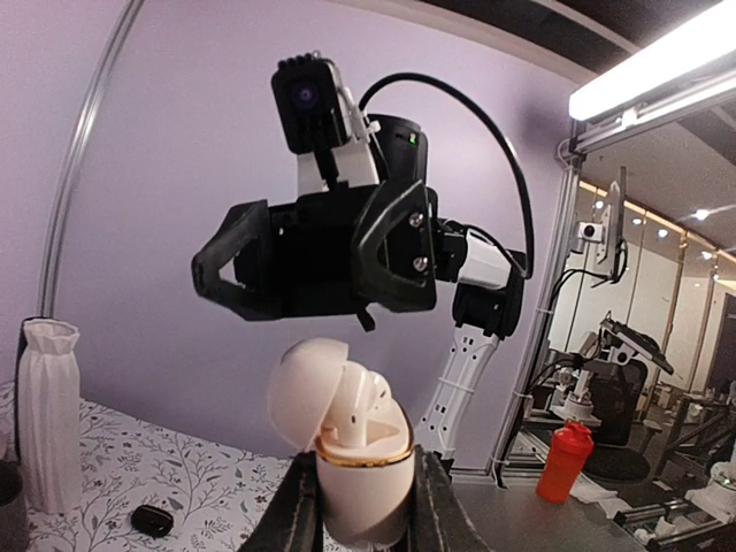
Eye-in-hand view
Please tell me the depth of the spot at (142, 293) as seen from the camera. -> 68.8cm.
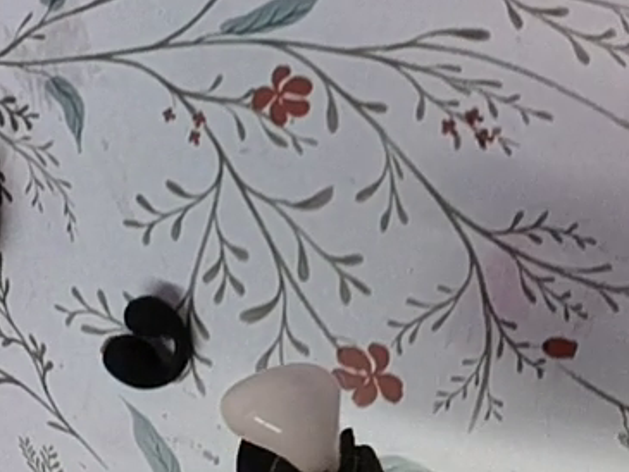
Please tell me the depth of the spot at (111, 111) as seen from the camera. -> 16.3cm.
